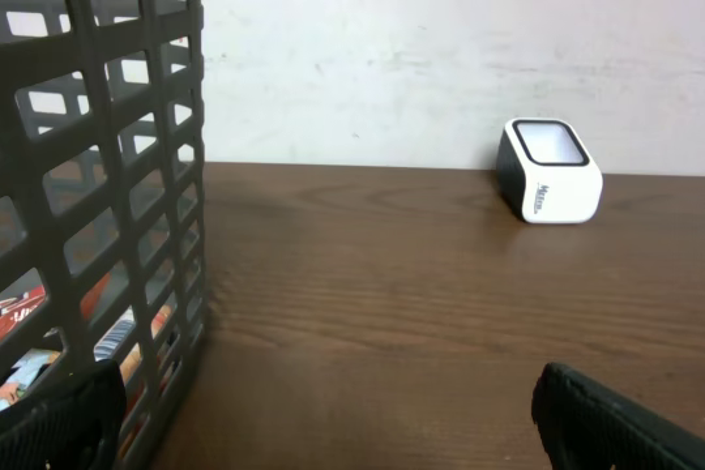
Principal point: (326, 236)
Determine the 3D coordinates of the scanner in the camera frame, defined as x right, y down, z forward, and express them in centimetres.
[24.3, -6.3, 45.3]

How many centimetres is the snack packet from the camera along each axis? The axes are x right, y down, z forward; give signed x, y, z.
[-16.8, 4.1, 21.8]

